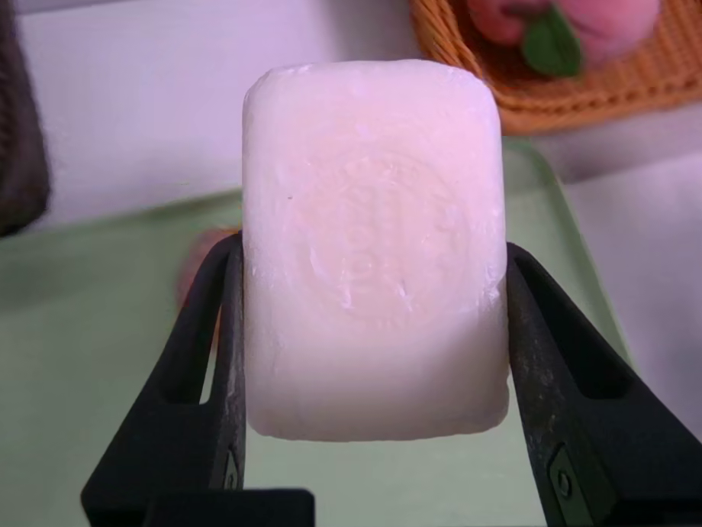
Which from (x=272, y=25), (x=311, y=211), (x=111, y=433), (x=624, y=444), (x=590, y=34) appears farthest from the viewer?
(x=272, y=25)

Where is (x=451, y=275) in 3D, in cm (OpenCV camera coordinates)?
(2.3, 0.3, 11.5)

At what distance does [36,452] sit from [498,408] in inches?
10.17

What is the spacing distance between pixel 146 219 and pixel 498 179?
243mm

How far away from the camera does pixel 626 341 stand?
12.76 inches

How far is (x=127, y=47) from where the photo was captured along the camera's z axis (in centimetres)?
34.2

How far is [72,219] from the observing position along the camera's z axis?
30.2cm

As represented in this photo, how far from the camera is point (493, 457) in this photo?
290 mm

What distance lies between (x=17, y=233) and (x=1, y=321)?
5.3 centimetres

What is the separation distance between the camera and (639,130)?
37.5 cm

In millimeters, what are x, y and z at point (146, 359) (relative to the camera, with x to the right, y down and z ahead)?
(-119, 55, 280)

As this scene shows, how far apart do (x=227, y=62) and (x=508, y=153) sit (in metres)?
0.209

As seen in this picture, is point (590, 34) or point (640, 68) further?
point (640, 68)

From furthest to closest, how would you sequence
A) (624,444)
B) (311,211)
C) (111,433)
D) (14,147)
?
(111,433) → (14,147) → (311,211) → (624,444)

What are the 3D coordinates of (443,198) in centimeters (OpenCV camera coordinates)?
(2.2, -1.5, 11.6)

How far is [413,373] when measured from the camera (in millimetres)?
115

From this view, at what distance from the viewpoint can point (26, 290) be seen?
0.926ft

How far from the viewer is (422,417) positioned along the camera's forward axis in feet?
0.380

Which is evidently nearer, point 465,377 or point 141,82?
point 465,377

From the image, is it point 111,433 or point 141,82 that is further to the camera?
point 141,82

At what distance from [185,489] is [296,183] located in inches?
2.74

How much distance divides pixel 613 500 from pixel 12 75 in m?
0.270

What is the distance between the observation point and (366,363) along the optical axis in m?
0.114
